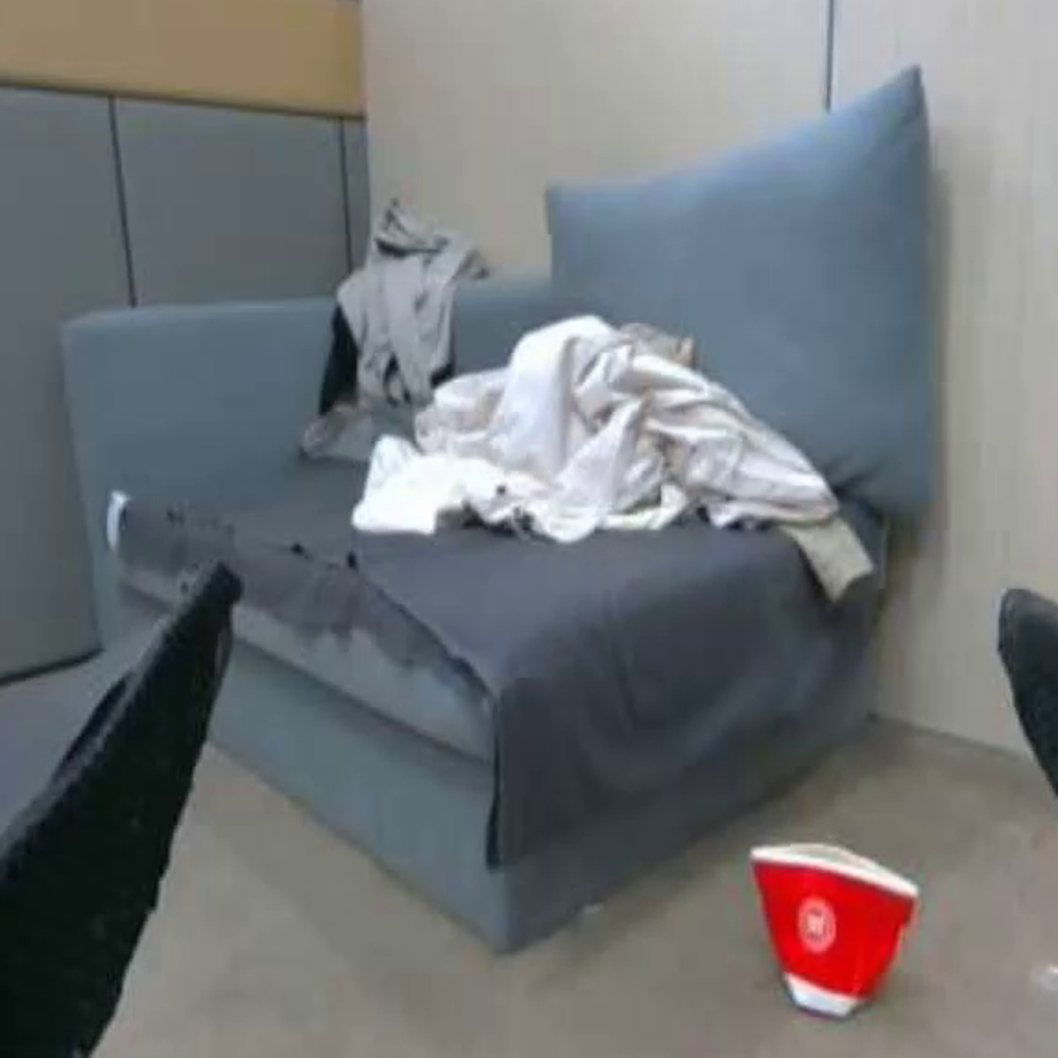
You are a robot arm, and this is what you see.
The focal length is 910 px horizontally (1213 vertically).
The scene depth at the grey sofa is 32.9 inches.
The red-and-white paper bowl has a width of 5.5 inches.
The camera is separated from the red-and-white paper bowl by 32.8 inches.
